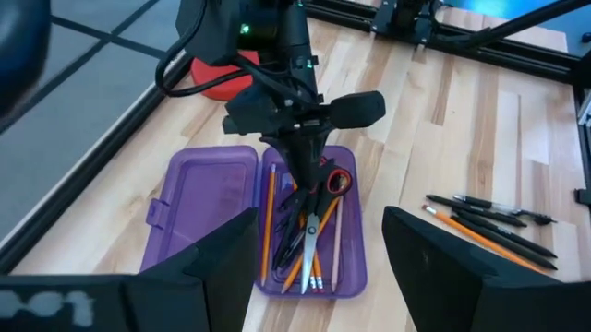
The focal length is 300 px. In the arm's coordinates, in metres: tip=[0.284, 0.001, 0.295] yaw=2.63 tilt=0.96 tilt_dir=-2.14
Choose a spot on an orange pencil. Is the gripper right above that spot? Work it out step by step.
Orange pencil: at (440, 216)
Spot straight below the gripper: (289, 329)
Offset right in the picture ≈ 0.219 m
Offset up in the picture ≈ 0.146 m
Picture right, in the arm's axes = (cos(yaw), sin(yaw)) = (cos(2.63), sin(2.63)) = (-0.872, 0.490)
Picture up, in the arm's axes = (-sin(yaw), cos(yaw)) = (-0.490, -0.872)
Move = offset right × picture right + offset up × picture up = 0.219 × (-0.872, 0.490) + 0.146 × (-0.490, -0.872) = (-0.263, -0.020) m
Target = tip + move = (0.284, 0.001) + (-0.263, -0.020) = (0.021, -0.019) m
Distance to move = √((-0.263)² + (-0.020)²) = 0.264 m
Lined up (within 0.02 m)? 0.264 ≥ 0.02, so no
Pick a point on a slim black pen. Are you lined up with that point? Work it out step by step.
Slim black pen: at (487, 233)
Spot straight below the gripper: (289, 329)
Offset right in the picture ≈ 0.279 m
Offset up in the picture ≈ 0.119 m
Picture right, in the arm's axes = (cos(yaw), sin(yaw)) = (cos(2.63), sin(2.63)) = (-0.872, 0.490)
Picture up, in the arm's axes = (-sin(yaw), cos(yaw)) = (-0.490, -0.872)
Move = offset right × picture right + offset up × picture up = 0.279 × (-0.872, 0.490) + 0.119 × (-0.490, -0.872) = (-0.302, 0.033) m
Target = tip + move = (0.284, 0.001) + (-0.302, 0.033) = (-0.018, 0.034) m
Distance to move = √((-0.302)² + 0.033²) = 0.304 m
Lined up (within 0.02 m)? 0.304 ≥ 0.02, so no
